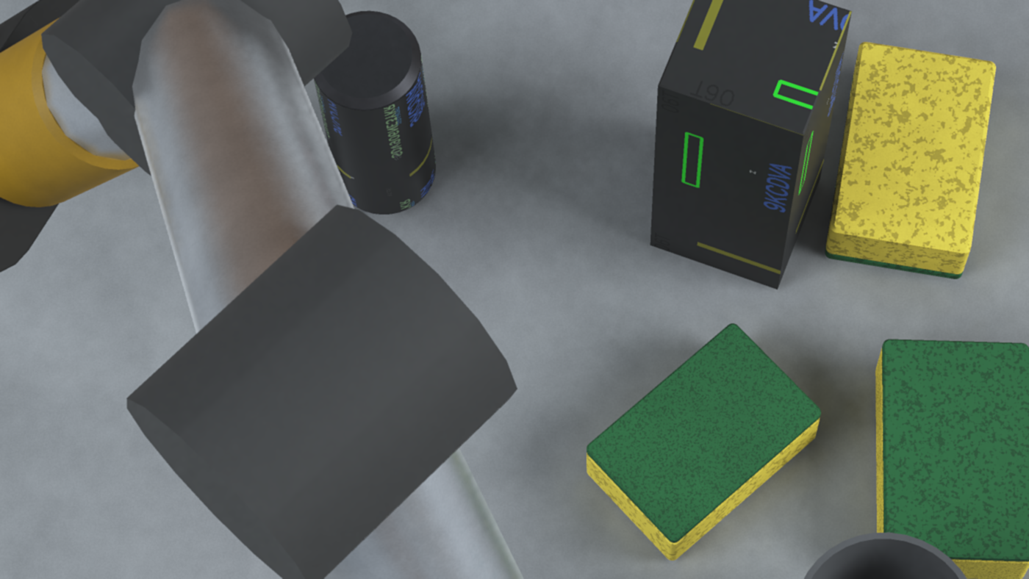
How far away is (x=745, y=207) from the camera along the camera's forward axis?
50.69 inches

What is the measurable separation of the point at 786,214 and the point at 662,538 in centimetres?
16.9

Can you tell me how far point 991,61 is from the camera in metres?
1.411

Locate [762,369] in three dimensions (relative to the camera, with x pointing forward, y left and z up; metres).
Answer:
(1.310, -0.122, -0.040)

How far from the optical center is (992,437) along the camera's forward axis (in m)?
1.292

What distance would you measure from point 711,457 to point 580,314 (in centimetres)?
11.7

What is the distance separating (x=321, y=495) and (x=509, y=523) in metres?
0.588

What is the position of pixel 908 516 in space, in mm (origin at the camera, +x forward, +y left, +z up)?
(1278, -190, -109)

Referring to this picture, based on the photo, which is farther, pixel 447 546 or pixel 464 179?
pixel 464 179

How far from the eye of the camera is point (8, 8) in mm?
1440

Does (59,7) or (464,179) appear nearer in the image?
(59,7)

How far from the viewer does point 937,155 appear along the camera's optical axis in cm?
135.0

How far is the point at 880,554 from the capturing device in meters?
1.217

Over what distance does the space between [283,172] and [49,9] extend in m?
0.317

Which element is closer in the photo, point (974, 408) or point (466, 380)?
point (466, 380)

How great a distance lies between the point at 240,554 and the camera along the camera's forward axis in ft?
4.336

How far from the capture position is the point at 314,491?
0.739 metres
